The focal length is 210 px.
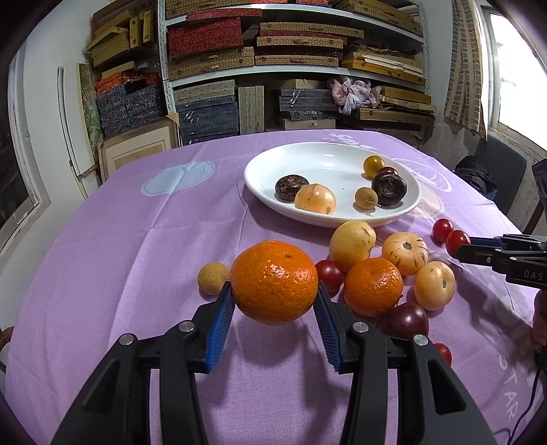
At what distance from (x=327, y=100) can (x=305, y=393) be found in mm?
1490

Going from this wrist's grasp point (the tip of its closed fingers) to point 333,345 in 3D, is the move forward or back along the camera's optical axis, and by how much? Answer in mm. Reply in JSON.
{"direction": "back", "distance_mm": 55}

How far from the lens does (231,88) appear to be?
3.541 ft

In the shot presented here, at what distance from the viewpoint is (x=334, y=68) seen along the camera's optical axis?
1019 mm

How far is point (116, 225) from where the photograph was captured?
0.893ft

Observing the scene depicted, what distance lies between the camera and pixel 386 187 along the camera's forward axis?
0.24 m

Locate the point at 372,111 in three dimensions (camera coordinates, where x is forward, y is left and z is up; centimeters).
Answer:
(110.0, -63.9, 79.4)

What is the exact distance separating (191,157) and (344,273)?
481 mm

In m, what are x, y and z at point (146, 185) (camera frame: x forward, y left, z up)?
(0.383, 0.275, 0.102)

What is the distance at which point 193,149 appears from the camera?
55.7 cm

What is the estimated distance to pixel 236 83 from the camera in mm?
1117

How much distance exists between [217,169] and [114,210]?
226 mm

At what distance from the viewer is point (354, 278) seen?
0.465 feet

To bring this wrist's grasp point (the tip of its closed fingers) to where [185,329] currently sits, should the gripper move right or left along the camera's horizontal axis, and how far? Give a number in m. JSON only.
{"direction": "left", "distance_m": 0.035}

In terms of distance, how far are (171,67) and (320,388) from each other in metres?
1.51

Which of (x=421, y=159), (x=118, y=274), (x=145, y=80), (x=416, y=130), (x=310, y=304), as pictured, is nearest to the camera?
(x=310, y=304)

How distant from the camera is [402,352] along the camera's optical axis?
63 millimetres

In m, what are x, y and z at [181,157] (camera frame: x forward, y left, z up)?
(0.503, 0.252, 0.203)

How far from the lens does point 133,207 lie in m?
0.31

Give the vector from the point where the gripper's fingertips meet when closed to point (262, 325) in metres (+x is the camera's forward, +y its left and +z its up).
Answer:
(0.021, 0.009, -0.037)

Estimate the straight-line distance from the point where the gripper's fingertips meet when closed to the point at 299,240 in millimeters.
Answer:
100

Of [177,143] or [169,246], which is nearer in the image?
[169,246]

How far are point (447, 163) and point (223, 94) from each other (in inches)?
68.92

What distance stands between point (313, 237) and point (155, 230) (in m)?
0.21

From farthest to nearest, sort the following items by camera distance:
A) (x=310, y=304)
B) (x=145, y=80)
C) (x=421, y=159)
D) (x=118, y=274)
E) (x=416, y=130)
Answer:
(x=416, y=130), (x=145, y=80), (x=421, y=159), (x=118, y=274), (x=310, y=304)

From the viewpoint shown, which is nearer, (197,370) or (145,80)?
(197,370)

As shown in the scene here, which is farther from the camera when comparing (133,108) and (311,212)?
(133,108)
